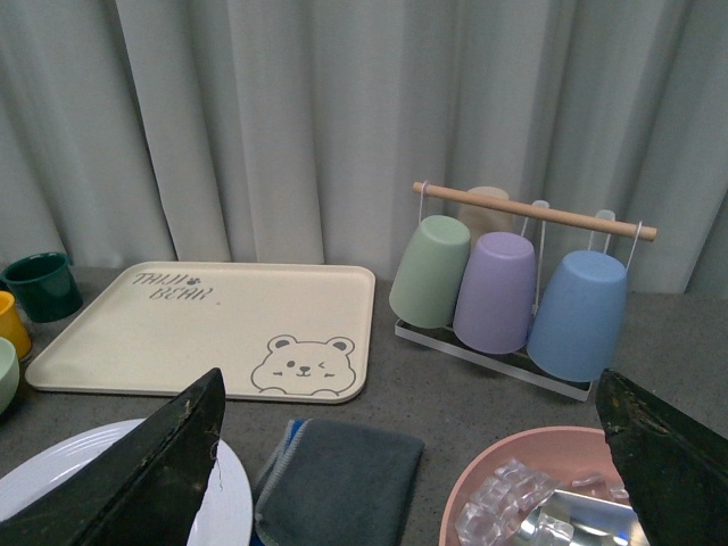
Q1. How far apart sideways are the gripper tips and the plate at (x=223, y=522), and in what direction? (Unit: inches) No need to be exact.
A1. left: 5 inches

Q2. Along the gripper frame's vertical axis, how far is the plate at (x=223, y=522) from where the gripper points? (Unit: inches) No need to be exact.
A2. down: 10 inches

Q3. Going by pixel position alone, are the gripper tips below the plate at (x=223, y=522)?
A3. no

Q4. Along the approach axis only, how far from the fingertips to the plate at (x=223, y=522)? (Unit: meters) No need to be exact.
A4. 0.13 meters

